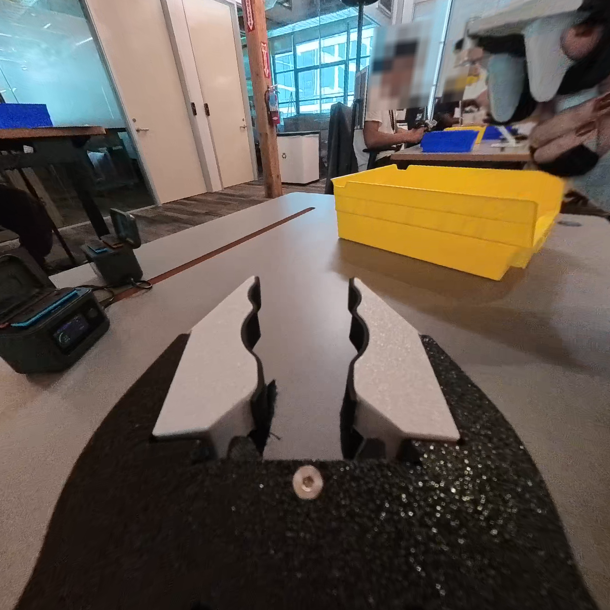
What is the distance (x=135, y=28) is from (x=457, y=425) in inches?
187.81

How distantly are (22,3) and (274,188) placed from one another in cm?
269.3

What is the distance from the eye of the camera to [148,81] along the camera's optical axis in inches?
125.80

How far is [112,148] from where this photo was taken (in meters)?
3.144

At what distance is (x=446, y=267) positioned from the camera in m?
0.371

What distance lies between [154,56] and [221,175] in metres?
1.546

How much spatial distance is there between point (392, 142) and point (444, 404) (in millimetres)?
2276

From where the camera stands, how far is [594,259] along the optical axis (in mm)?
370

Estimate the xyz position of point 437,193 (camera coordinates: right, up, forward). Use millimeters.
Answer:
(167, 141, 322)

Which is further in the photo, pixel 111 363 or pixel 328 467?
pixel 111 363

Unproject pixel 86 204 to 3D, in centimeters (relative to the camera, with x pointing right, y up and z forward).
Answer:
(-130.7, 60.3, 153.0)

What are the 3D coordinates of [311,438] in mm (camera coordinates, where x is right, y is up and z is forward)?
(5, -91, 174)

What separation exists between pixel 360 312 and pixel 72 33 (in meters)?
4.393

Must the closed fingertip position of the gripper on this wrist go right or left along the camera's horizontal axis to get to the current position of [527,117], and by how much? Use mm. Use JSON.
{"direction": "right", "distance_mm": 198}

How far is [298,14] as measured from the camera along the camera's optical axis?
414.4 cm

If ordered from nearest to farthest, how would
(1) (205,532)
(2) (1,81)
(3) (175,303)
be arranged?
(1) (205,532) < (3) (175,303) < (2) (1,81)

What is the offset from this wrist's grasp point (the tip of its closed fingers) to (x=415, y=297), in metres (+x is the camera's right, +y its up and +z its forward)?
(0.133, -0.006, 0.158)

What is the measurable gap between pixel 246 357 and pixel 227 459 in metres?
0.028

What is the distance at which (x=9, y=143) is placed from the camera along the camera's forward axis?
41.26 inches

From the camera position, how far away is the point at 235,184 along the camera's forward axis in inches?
185.26

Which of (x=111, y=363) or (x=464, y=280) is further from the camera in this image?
(x=464, y=280)

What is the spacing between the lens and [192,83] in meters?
3.571

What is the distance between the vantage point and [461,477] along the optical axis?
54 millimetres

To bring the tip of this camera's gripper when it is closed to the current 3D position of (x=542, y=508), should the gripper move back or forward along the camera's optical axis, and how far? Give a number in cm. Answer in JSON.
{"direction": "back", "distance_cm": 10.2}

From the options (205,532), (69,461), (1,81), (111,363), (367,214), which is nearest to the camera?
(205,532)

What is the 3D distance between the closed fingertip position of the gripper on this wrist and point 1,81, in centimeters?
400.3
